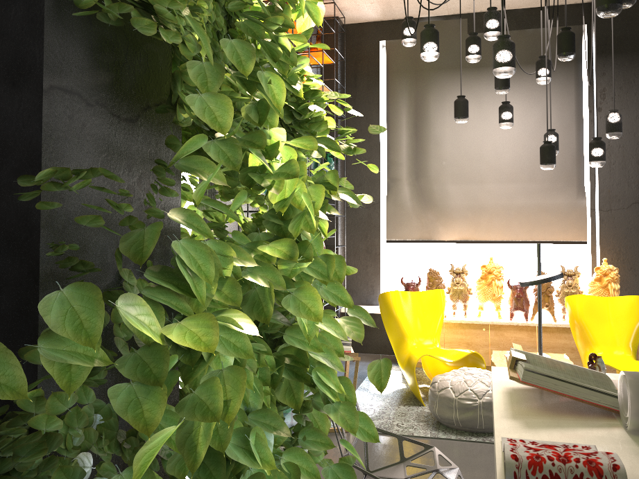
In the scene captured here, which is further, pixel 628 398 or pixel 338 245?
pixel 338 245

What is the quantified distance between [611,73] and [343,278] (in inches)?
239

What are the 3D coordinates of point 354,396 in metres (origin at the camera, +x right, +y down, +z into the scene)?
(0.07, 0.32, 1.29)

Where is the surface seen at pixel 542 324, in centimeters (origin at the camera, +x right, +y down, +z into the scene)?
(222, 84, 616)

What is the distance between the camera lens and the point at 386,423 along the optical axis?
4714 millimetres

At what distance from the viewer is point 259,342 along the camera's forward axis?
1.14 metres

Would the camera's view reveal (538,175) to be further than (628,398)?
Yes

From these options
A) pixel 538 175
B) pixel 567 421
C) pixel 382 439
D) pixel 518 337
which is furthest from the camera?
pixel 538 175

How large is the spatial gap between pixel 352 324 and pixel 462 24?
6.47 metres

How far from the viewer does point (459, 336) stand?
252 inches

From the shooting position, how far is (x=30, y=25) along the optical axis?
1.00m

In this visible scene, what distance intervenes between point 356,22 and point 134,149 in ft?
21.2

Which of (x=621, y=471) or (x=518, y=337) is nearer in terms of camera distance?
(x=621, y=471)

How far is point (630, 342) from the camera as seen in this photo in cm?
531

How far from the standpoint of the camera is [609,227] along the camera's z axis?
20.9 feet

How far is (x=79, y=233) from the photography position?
43.3 inches

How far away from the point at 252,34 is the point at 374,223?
19.6ft

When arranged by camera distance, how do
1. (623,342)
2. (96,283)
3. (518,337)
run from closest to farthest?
(96,283) → (623,342) → (518,337)

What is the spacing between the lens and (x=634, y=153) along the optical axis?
6297 mm

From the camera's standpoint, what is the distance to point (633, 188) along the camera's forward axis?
6.31 meters

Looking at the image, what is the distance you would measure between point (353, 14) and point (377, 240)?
8.67ft

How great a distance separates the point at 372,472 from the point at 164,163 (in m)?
2.01

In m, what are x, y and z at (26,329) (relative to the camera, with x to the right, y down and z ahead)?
(-0.48, 0.15, 1.01)
